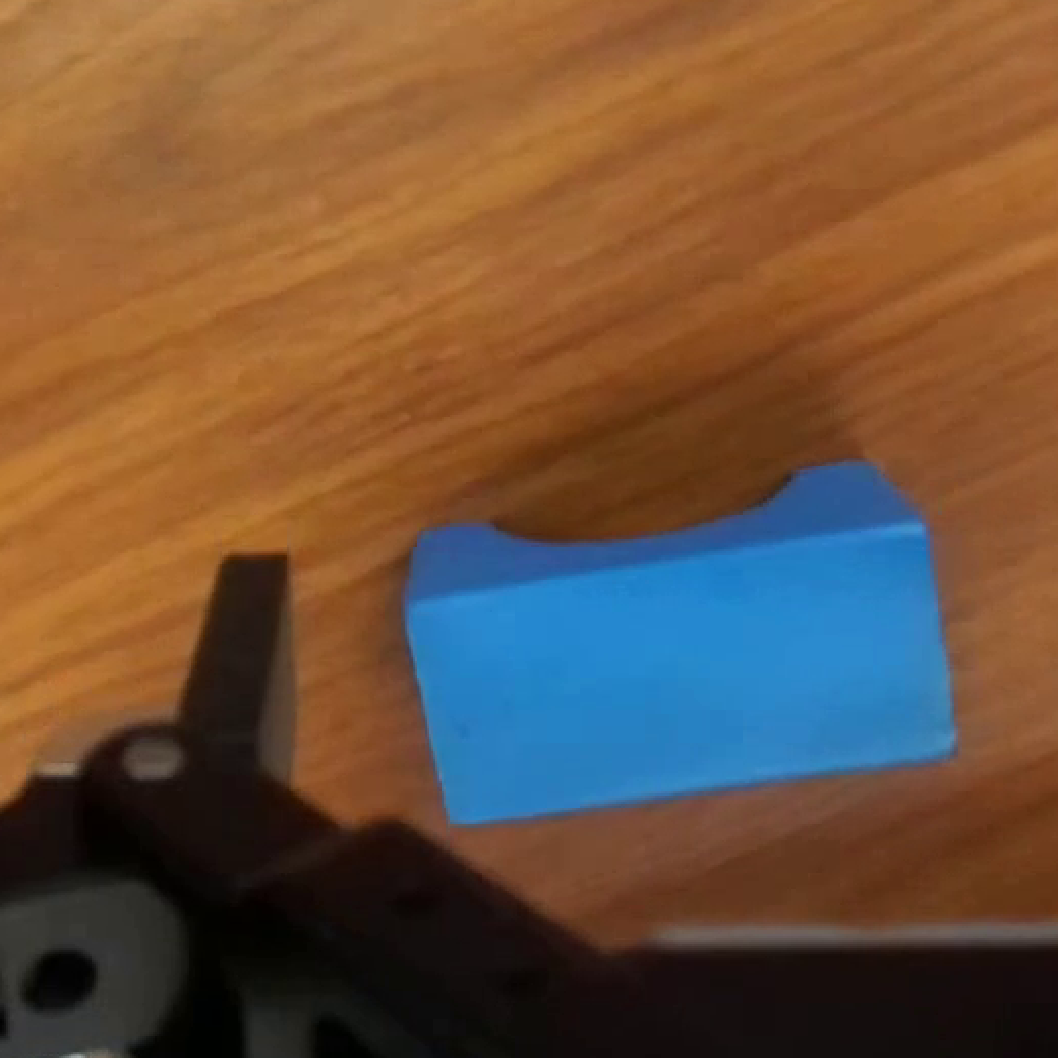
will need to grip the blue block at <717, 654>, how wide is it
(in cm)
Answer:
3.2 centimetres
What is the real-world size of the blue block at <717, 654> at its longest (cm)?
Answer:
6.2 centimetres
